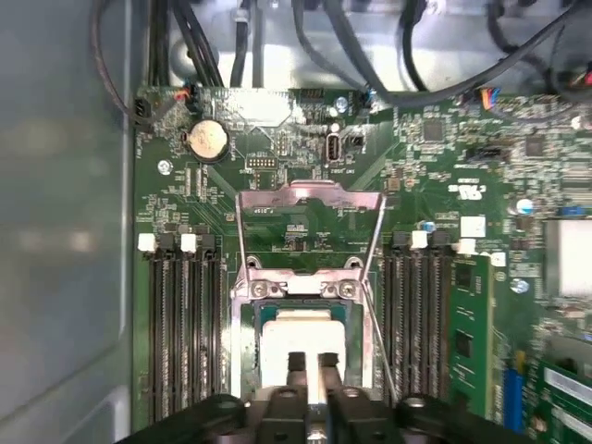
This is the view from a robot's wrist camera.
Is the spot at column 45, row 422 or is the spot at column 240, row 59 the farther one from the camera?
spot at column 240, row 59
Estimate the true distance between the spot at column 45, row 422 and the spot at column 306, row 54. I need it in inches. Number only.
8.4
From this vantage point, how far off is the spot at column 401, row 314? I need it in inches. Number only.
7.8
If I'm looking through this camera, how far away is the spot at column 162, row 288? I need it in inches. Number only.
7.6
How far from the camera would you say the spot at column 306, row 54 is? I need it in inches. Number only.
8.4
The spot at column 162, row 288 is how far from the spot at column 536, row 291? I need it in inches. Number only.
8.1
Estimate the camera's range to the spot at column 191, row 288. I need it in inches. Number only.
7.6
